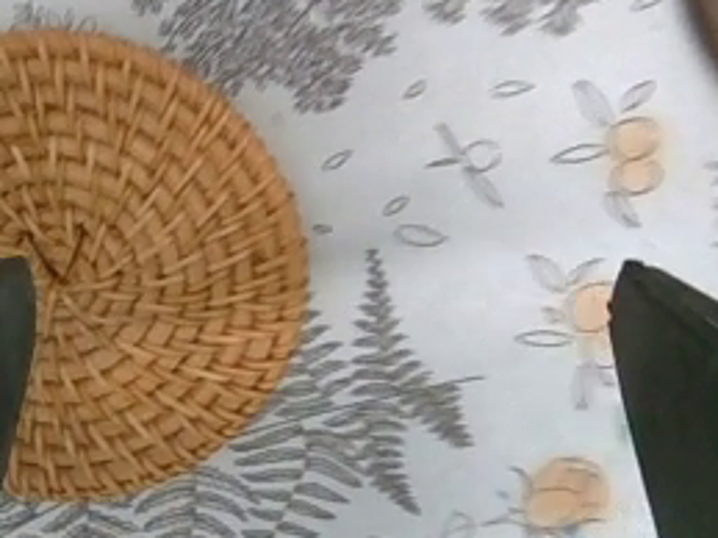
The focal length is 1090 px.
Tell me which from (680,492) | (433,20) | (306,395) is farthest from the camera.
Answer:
(306,395)

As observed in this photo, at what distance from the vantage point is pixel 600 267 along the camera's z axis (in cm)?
23.2

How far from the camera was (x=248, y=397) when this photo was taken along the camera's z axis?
0.231 meters

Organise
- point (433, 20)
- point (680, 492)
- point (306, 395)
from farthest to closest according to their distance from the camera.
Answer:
1. point (306, 395)
2. point (433, 20)
3. point (680, 492)

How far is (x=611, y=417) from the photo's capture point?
0.795ft

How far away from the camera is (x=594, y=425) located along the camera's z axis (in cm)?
24.3

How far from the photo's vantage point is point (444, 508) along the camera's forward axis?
24.7 cm

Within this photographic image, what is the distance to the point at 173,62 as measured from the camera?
21.0cm

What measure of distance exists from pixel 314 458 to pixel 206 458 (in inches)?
0.93

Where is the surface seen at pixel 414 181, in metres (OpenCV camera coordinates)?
(0.011, -0.018, 0.224)

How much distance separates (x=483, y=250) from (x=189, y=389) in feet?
0.222

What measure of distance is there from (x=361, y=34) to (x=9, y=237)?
0.267ft

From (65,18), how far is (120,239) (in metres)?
0.046

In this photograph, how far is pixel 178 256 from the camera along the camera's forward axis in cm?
22.0

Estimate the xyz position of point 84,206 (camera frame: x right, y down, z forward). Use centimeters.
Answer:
(-5.5, -1.3, 21.6)

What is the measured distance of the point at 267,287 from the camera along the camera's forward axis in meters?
0.224

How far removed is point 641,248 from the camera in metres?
0.231

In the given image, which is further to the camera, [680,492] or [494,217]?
[494,217]

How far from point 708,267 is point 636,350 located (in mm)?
98

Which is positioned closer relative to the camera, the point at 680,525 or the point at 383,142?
the point at 680,525

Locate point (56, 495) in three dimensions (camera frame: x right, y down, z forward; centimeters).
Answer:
(-6.4, 4.8, 23.5)

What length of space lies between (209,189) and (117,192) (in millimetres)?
18

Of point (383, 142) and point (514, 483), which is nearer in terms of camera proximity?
point (383, 142)
